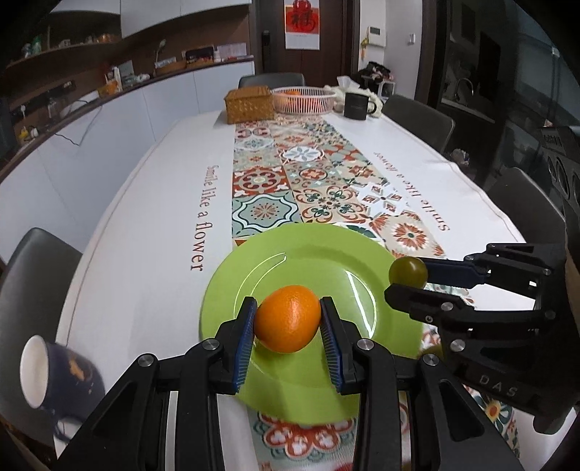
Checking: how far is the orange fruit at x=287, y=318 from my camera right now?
About 95 millimeters from the camera.

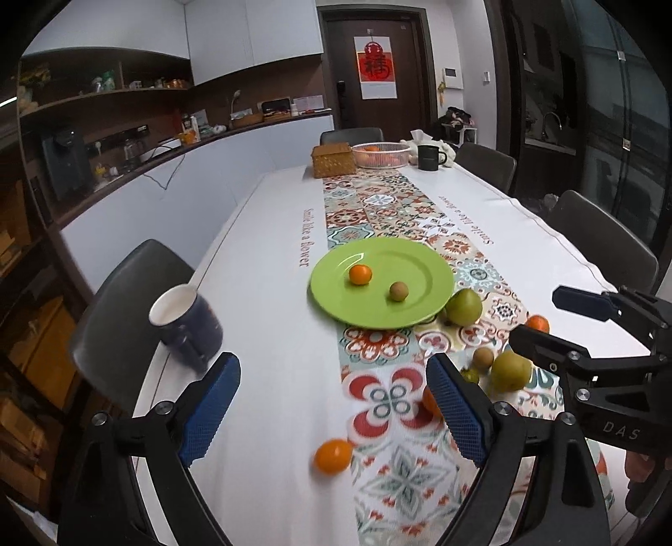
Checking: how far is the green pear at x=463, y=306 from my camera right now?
About 289 millimeters from the camera.

